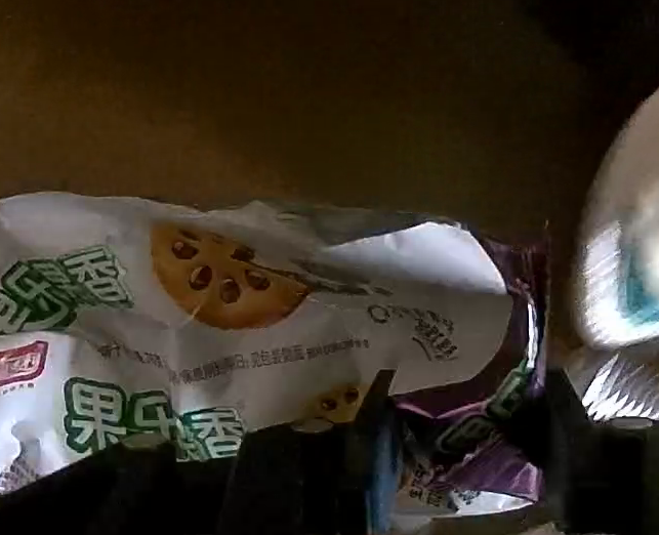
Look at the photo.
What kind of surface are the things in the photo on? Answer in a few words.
A plain, dimly lit brown surface
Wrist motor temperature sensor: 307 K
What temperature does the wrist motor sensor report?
The wrist motor sensor reports 307 K.
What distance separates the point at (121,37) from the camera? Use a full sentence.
Measured from the camera, the point at (121,37) is 60.9 centimetres away.
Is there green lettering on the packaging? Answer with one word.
Yes
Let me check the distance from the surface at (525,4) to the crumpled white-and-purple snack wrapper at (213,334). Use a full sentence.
In the real scene, the surface at (525,4) and the crumpled white-and-purple snack wrapper at (213,334) are separated by 58.6 centimetres, point to point.
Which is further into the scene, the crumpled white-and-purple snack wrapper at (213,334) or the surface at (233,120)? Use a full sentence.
When the crumpled white-and-purple snack wrapper at (213,334) and the surface at (233,120) are compared by camera distance, the farther is the surface at (233,120).
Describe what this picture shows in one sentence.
A crumpled white and purple snack wrapper with pictures of cookies and green Chinese characters lies by the dark gripper, with a shiny, pale object partly in view on the right.
